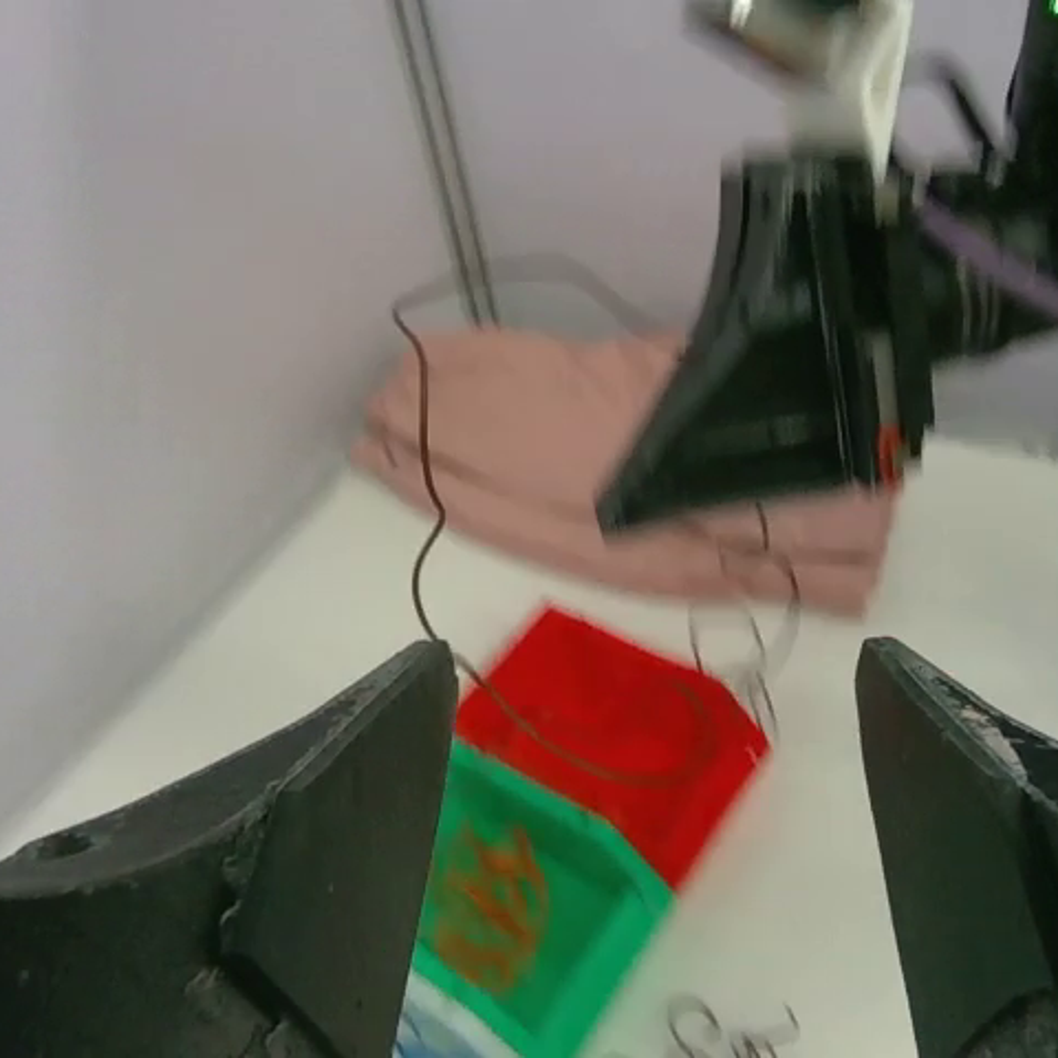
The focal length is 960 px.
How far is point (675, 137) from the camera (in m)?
0.869
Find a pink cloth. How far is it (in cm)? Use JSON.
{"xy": [543, 402], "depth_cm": 91.2}
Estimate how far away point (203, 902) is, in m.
0.067
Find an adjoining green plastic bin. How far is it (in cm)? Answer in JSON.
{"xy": [594, 898], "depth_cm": 59.3}
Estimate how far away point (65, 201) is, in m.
0.633
